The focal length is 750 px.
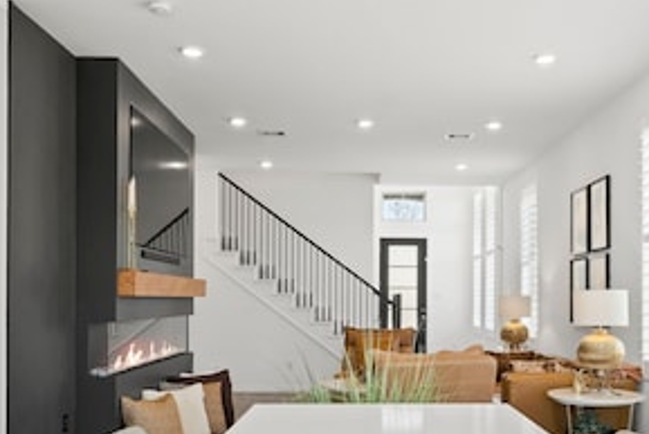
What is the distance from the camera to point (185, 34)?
4862mm

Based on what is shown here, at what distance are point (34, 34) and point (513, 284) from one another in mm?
6849

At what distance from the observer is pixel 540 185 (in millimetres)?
8413

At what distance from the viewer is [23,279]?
450cm

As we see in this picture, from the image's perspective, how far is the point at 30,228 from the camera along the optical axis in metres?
4.63

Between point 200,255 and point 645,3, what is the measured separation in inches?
262

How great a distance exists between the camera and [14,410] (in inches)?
170

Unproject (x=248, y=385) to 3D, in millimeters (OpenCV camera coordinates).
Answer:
(-950, 2136, 9436)

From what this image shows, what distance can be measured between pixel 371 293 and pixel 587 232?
439cm

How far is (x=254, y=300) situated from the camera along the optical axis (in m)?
9.55

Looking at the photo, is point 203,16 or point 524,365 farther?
point 524,365

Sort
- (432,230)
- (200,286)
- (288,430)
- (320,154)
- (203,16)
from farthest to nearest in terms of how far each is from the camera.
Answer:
(432,230)
(320,154)
(200,286)
(203,16)
(288,430)

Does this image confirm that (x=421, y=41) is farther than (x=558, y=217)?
No

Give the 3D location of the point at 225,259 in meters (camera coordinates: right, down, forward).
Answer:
(-1.23, 0.56, 9.66)

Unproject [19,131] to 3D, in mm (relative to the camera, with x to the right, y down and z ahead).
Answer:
(-1734, -471, 4534)

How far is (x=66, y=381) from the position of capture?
197 inches

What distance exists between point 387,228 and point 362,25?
26.7 ft

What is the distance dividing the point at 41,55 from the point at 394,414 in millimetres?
3753

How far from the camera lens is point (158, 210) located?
20.8ft

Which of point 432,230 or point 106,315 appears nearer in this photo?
point 106,315

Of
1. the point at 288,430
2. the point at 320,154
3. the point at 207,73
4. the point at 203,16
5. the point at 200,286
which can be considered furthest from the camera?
the point at 320,154

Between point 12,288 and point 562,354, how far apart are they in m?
5.27

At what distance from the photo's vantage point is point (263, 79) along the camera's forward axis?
19.0 ft
